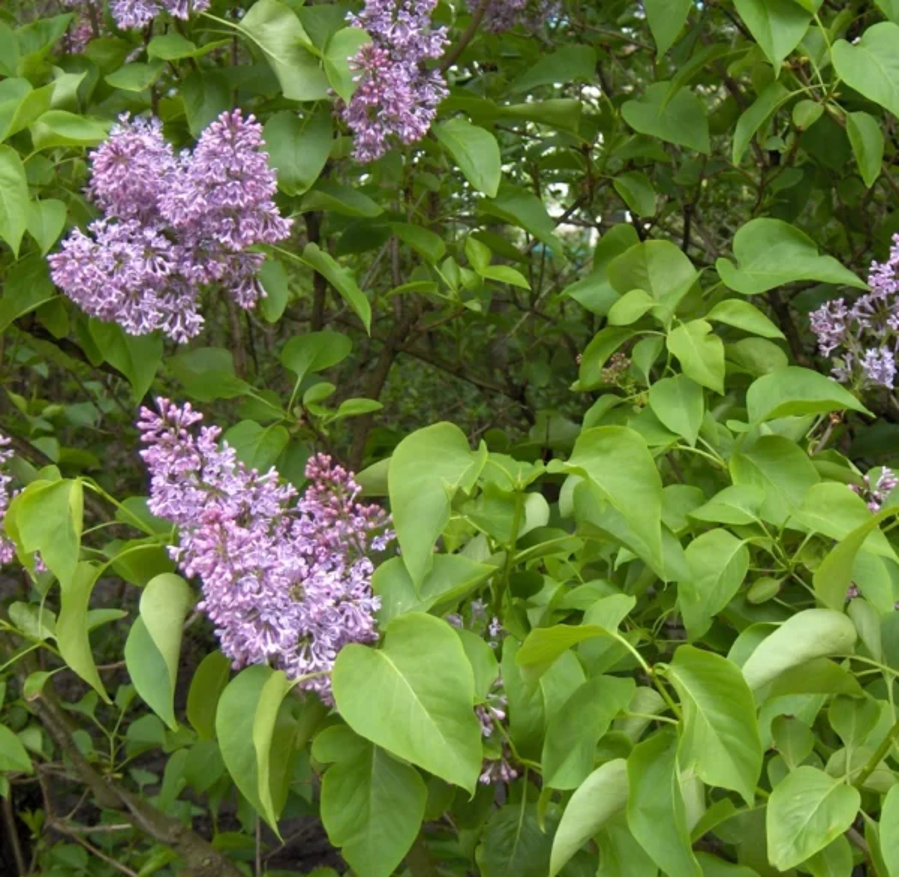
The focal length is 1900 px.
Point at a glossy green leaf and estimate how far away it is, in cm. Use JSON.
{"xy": [415, 696], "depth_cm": 86.5}
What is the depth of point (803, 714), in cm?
97.5
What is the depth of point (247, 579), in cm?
88.5
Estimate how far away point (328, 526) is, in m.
0.959
